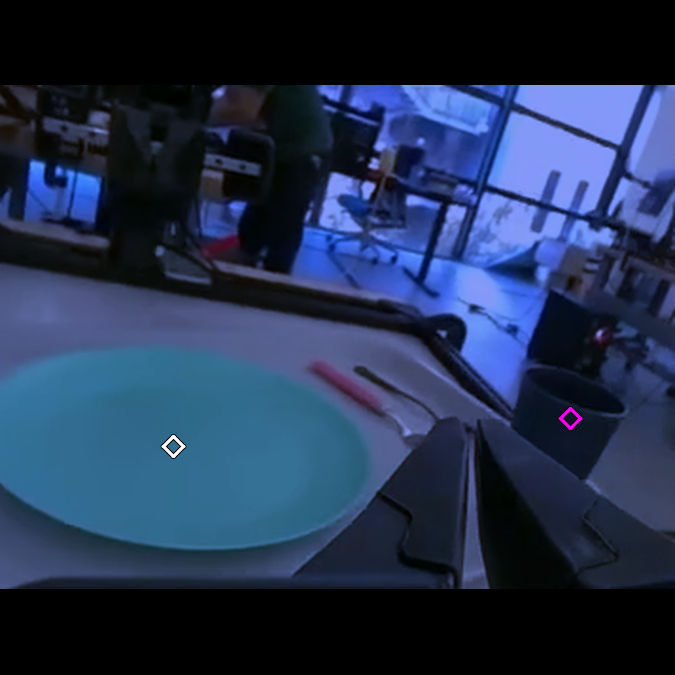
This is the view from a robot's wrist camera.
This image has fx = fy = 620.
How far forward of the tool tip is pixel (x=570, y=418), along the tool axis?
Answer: roughly 27.8 centimeters
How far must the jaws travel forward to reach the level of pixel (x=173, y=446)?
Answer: roughly 26.3 centimeters
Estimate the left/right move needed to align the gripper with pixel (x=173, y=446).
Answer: 17.8 centimeters to the left
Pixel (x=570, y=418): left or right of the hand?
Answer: right
